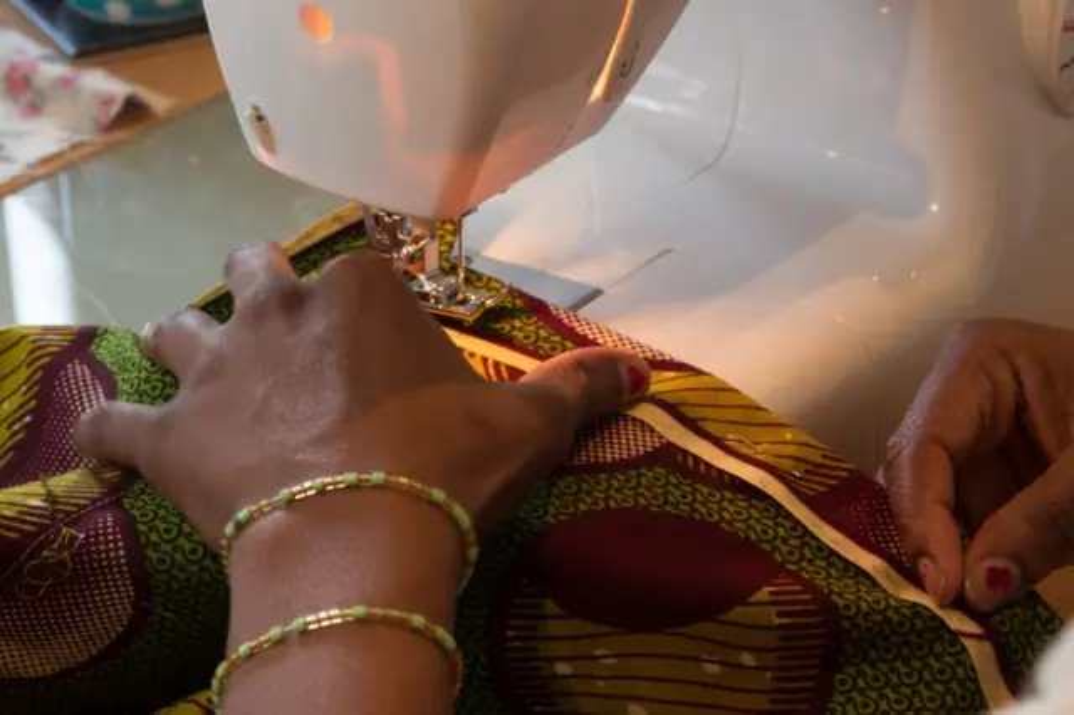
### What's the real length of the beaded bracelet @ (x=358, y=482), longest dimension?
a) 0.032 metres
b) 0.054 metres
b

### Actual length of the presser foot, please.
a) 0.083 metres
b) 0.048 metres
b

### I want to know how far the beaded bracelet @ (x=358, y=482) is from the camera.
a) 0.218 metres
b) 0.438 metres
b

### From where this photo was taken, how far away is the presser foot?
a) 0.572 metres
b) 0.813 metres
a

